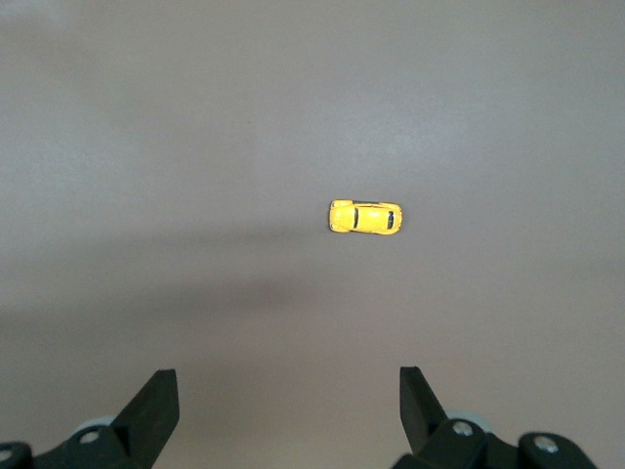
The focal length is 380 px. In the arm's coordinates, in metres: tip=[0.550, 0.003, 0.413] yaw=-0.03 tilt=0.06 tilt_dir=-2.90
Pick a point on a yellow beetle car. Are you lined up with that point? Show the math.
Yellow beetle car: pixel (350, 215)
Going straight down, the gripper lands at: (320, 239)
Error right in the picture: about 0.044 m
Error up in the picture: about 0.038 m
Picture right, in the arm's axes = (cos(yaw), sin(yaw)) = (cos(-0.03), sin(-0.03)) = (1.000, -0.030)
Picture up, in the arm's axes = (-sin(yaw), cos(yaw)) = (0.030, 1.000)
Move = error right * picture right + error up * picture up = 0.044 * (1.000, -0.030) + 0.038 * (0.030, 1.000) = (0.045, 0.037) m
Target = tip + move = (0.550, 0.003) + (0.045, 0.037) = (0.595, 0.040) m
Distance to move = sqrt(0.045^2 + 0.037^2) = 0.058 m
Lined up (within 0.02 m)? 0.058 >= 0.02, so no
